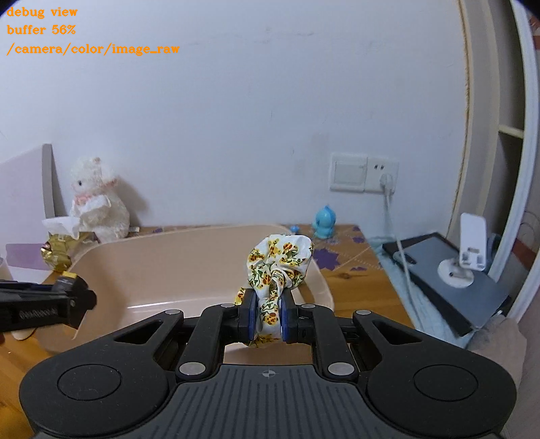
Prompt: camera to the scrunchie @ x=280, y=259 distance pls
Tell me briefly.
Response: Estimated at 137 mm.

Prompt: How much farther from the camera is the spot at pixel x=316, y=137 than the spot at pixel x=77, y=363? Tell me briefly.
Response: Approximately 453 mm.

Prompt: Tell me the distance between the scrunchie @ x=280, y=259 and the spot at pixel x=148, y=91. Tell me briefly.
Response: Approximately 527 mm.

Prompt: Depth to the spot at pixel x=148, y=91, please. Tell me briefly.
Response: About 443 mm from the camera.

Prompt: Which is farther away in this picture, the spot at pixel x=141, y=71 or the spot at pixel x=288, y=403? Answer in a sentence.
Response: The farther one is the spot at pixel x=141, y=71.

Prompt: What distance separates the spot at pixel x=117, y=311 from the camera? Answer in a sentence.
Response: I'd say 314 mm.

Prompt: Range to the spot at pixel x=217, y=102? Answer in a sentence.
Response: The depth is 466 mm.

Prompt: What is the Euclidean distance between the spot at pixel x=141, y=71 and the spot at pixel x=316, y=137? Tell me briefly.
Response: ~421 mm

